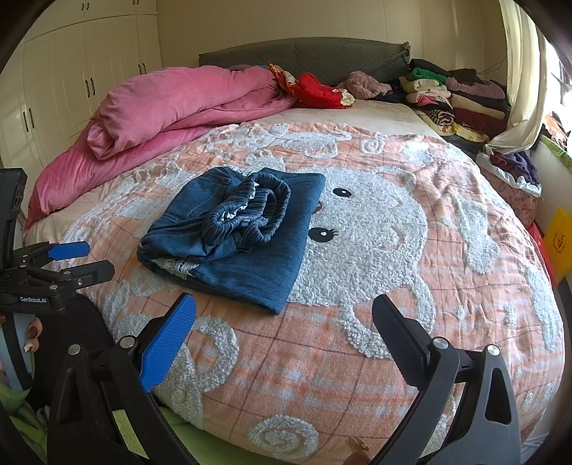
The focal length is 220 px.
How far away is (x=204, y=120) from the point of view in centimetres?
68.2

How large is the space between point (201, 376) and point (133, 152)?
69.0 centimetres

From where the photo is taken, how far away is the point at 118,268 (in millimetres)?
255

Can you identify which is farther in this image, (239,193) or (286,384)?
(239,193)

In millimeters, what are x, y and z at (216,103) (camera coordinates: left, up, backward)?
(250, 482, -675)

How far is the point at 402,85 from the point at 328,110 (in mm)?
1070

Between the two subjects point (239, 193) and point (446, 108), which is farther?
point (446, 108)

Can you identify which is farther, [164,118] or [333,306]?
[164,118]

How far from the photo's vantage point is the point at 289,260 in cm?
21.4

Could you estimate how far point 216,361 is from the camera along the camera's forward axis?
170 millimetres

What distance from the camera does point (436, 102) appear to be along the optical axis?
1.07m

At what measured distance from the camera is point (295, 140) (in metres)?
0.55

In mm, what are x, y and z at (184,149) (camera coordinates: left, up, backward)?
(307, 264, -593)

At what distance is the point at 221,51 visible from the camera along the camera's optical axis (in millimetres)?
1674

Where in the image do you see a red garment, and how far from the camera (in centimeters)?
[315,89], 91.6 centimeters

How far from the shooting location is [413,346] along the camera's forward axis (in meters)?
0.07

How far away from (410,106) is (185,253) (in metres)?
1.80

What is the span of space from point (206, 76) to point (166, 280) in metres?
0.73
